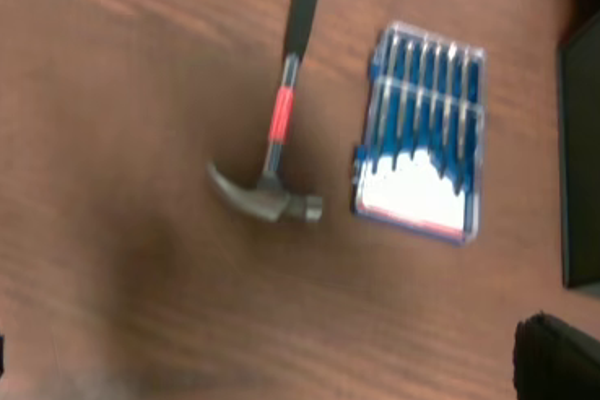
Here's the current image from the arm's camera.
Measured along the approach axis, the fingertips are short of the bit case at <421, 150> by 21.1 centimeters.
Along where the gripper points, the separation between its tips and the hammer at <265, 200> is 16.5 centimeters.
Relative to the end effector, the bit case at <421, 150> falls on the right.
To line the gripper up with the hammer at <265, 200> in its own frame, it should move 0.3 centimeters to the right and 7.2 centimeters down.
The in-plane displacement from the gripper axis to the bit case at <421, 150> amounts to 9.6 centimeters to the right and 6.5 centimeters down.
